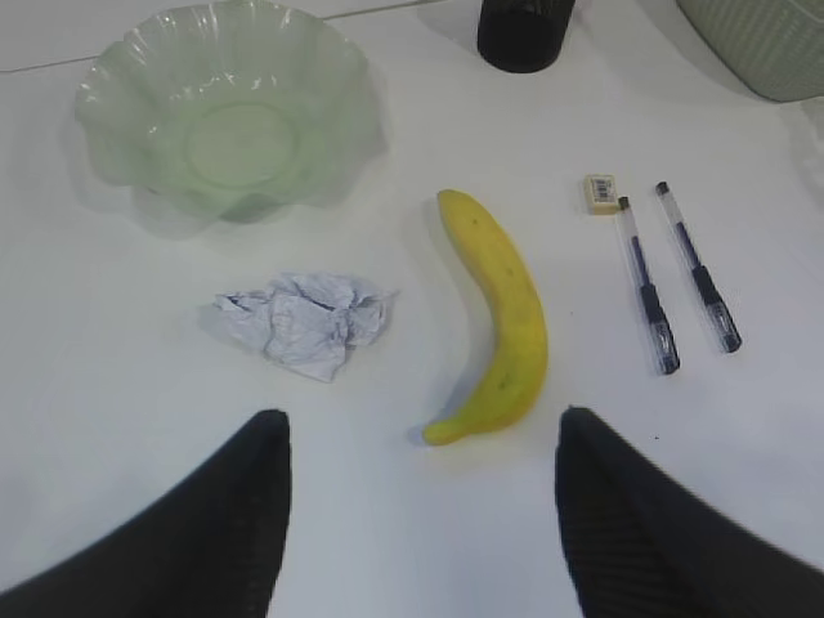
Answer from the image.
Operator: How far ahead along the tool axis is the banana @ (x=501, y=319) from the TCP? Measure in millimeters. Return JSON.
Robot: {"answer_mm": 284}
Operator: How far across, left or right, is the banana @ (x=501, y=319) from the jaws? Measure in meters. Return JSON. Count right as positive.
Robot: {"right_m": 0.055}
